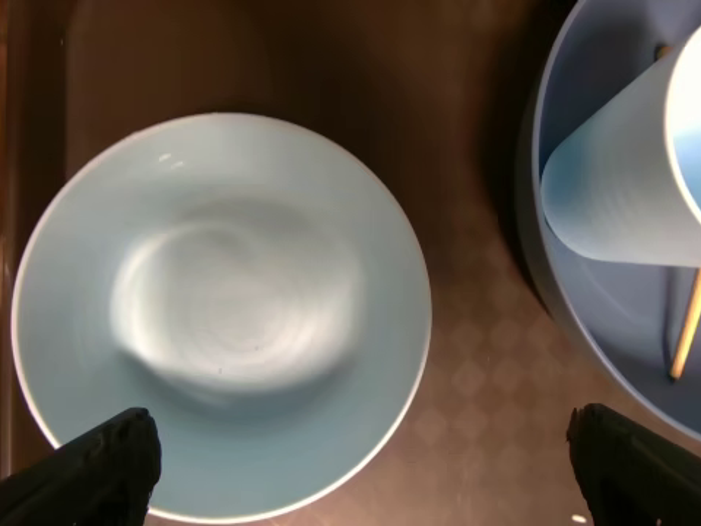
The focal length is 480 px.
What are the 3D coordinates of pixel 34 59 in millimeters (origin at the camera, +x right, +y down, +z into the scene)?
(-120, -77, 181)

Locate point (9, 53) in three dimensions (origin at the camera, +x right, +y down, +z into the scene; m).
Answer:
(-0.128, -0.079, 0.180)

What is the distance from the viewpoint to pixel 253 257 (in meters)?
0.187

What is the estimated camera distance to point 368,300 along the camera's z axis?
0.590 ft

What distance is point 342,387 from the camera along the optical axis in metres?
0.176

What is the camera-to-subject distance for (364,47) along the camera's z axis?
20.2 centimetres

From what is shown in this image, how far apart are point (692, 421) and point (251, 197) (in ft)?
0.604

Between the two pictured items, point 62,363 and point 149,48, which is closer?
point 62,363

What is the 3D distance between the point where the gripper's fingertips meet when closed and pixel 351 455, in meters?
0.060

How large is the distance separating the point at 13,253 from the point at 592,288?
0.233 metres

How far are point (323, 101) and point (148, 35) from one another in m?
0.073

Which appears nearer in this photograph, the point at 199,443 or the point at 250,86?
the point at 199,443

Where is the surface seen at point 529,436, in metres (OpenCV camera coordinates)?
(0.077, 0.074, 0.200)

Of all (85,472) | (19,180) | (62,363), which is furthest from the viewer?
(19,180)

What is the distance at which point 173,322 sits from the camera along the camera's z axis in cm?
18.1

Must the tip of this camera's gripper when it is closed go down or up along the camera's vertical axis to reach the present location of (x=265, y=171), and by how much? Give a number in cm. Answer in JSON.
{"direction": "up", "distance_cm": 6.7}

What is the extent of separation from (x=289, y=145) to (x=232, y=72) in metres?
0.059

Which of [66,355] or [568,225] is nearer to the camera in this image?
[66,355]

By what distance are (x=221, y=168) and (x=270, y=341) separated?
0.068 meters

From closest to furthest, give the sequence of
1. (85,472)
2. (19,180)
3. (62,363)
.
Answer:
(85,472) → (62,363) → (19,180)

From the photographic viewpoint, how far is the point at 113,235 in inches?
6.50

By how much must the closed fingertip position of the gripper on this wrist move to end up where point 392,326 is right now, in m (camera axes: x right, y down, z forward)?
(0.013, -0.012, 0.071)

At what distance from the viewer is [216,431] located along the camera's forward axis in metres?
0.172

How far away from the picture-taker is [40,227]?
0.136 meters

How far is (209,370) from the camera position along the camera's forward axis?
0.182m

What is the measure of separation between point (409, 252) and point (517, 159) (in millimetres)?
66

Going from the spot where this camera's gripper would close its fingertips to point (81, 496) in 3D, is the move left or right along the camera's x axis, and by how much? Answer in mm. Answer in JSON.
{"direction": "left", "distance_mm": 41}
